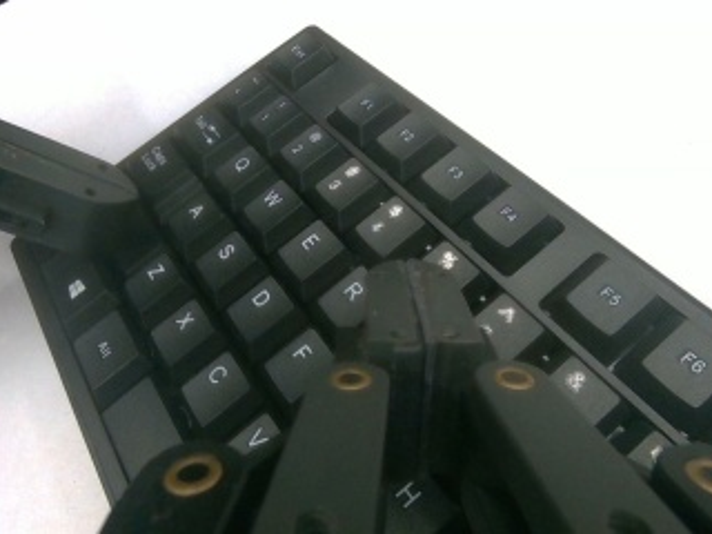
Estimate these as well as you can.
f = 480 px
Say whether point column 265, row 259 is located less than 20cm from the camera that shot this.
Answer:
Yep.
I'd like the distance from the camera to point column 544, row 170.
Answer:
14.6cm.
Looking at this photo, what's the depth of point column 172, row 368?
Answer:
11.8cm.
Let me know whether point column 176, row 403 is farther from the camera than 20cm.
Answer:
Nope.
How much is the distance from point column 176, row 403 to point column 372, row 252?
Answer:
6.0cm.
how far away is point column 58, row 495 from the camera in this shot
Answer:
12.9cm.
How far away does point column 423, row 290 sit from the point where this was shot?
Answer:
8.8cm.
